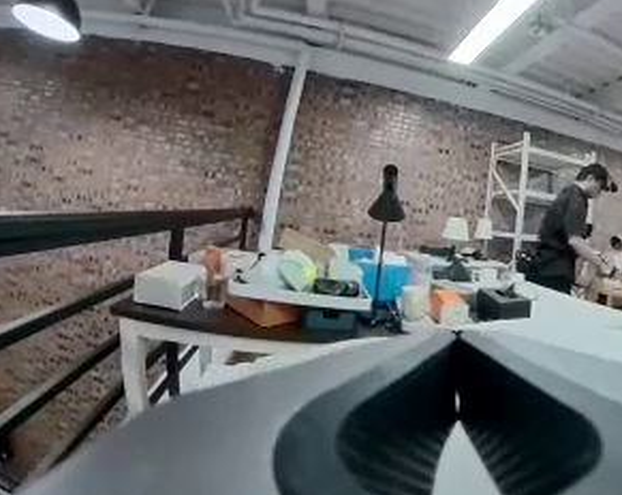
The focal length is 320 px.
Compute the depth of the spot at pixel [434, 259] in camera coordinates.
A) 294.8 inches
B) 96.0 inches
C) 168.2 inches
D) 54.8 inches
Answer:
B) 96.0 inches
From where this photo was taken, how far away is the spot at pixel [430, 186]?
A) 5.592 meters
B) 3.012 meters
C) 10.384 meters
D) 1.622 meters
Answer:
B) 3.012 meters
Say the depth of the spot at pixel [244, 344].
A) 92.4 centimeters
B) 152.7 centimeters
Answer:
A) 92.4 centimeters
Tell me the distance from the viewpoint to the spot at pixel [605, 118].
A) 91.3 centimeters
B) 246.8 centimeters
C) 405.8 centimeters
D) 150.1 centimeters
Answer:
B) 246.8 centimeters
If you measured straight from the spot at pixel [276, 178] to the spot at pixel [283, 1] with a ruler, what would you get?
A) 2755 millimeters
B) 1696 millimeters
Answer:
B) 1696 millimeters
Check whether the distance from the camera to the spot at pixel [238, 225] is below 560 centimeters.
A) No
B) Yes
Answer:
B) Yes
